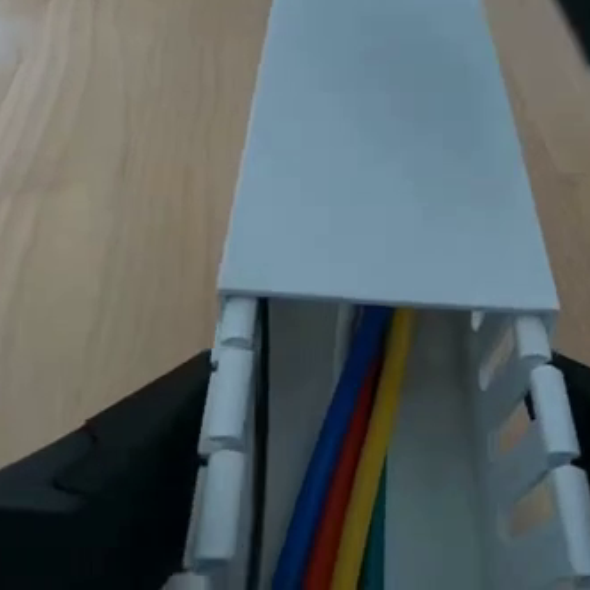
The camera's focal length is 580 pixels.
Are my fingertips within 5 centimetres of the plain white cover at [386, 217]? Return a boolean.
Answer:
True
